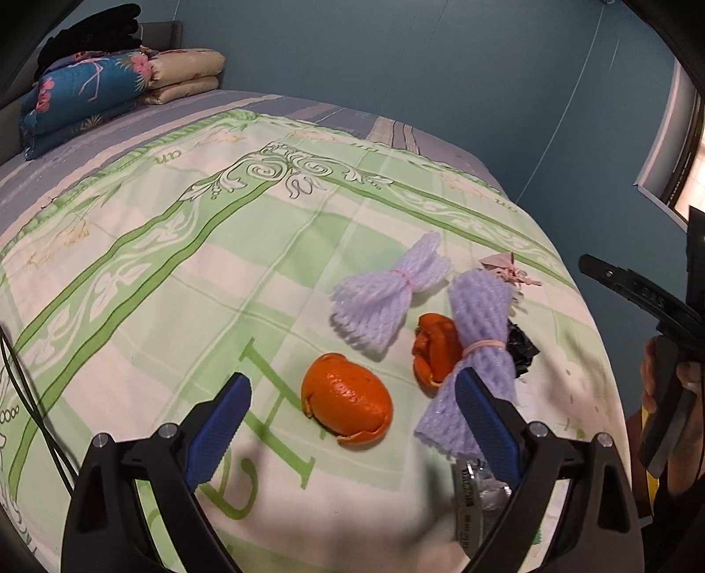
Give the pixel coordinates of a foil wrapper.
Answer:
(478, 489)

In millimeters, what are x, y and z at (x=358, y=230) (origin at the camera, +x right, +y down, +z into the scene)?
(7, -80, 311)

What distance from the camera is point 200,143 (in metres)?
0.40

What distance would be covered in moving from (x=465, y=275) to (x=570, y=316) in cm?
27.6

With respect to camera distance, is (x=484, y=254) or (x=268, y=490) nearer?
(x=268, y=490)

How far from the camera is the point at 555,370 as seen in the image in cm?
23.5

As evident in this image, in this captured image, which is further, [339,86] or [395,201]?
[339,86]

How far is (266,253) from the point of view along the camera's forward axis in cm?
25.0

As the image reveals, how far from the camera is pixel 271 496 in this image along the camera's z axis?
117mm

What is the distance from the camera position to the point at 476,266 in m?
0.33

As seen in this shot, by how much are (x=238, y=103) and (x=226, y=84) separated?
0.72 meters

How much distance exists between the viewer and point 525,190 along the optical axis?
4.318 ft

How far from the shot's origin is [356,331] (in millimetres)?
196

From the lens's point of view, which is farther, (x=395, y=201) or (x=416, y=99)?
(x=416, y=99)

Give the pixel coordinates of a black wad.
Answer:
(522, 348)

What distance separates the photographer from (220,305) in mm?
197

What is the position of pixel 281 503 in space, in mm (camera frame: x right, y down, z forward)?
(-40, 114, 116)

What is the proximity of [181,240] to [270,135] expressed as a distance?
1.264 ft

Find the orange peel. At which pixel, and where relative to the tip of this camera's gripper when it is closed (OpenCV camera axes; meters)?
(348, 403), offset (-0.002, 0.024, 0.014)

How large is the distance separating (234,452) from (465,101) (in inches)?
65.61
